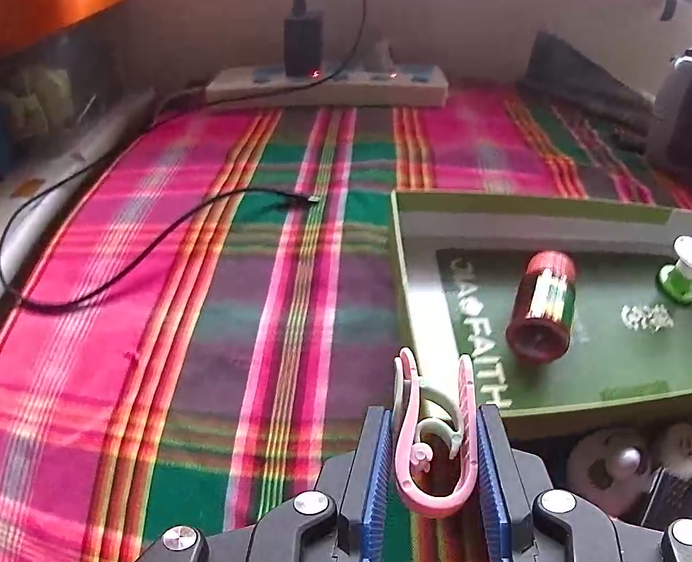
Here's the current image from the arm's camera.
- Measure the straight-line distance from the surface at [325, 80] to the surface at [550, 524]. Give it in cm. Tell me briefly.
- Around 44.0 cm, point to point.
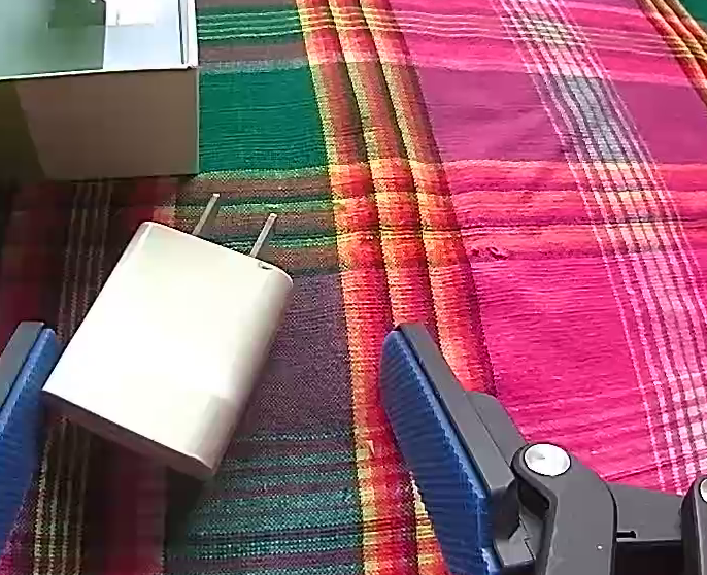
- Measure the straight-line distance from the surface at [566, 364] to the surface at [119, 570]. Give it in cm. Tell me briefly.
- Around 10.2 cm, point to point.
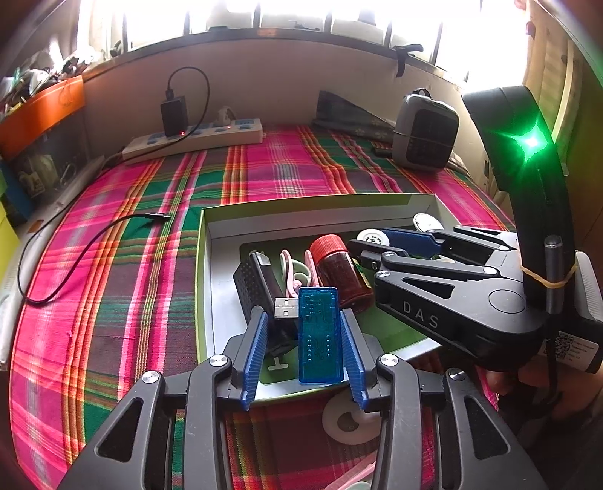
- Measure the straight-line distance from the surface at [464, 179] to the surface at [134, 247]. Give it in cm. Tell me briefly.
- Around 56.9 cm, point to point.
